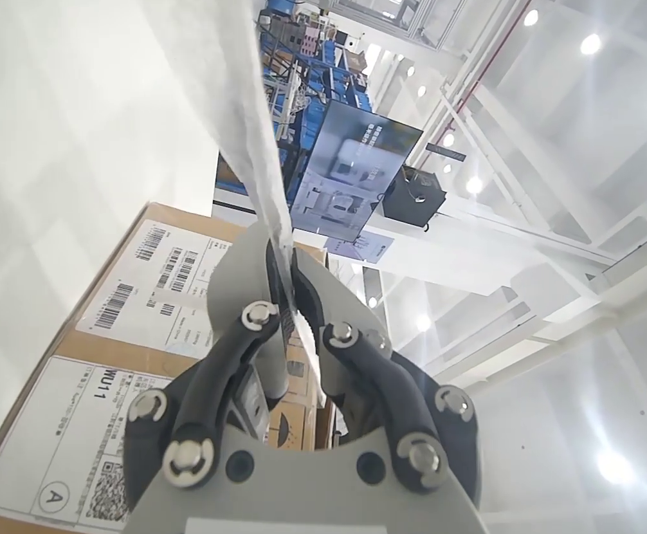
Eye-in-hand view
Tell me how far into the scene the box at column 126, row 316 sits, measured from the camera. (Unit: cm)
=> It's about 18.8 cm away.
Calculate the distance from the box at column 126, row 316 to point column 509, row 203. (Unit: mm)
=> Somewhere around 5064 mm.
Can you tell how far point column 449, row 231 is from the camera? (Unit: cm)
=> 417.7 cm, roughly.
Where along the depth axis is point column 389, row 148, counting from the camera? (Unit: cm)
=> The camera is 260.5 cm from point column 389, row 148.
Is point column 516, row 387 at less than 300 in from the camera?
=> yes
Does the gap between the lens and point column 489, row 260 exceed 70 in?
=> yes
